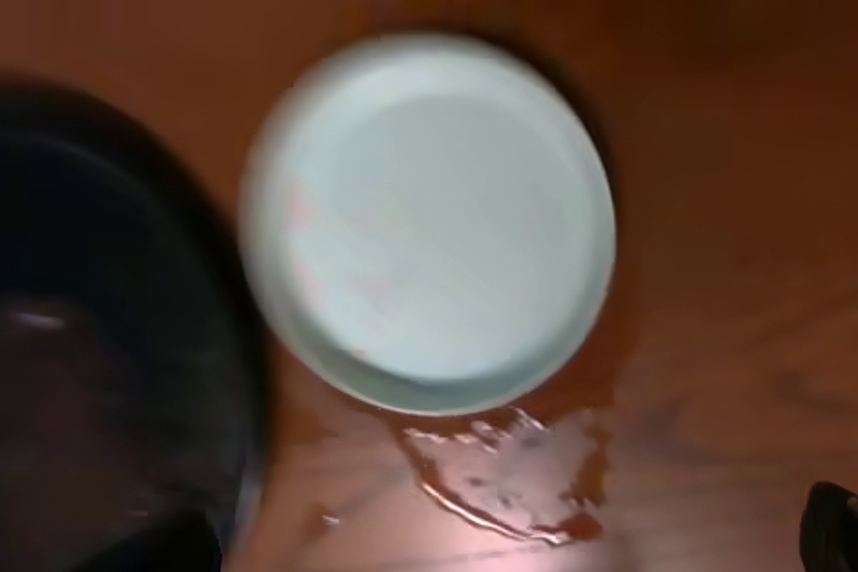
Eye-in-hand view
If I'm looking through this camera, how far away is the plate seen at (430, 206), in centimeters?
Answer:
31.5 cm
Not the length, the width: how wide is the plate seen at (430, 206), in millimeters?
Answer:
196 mm
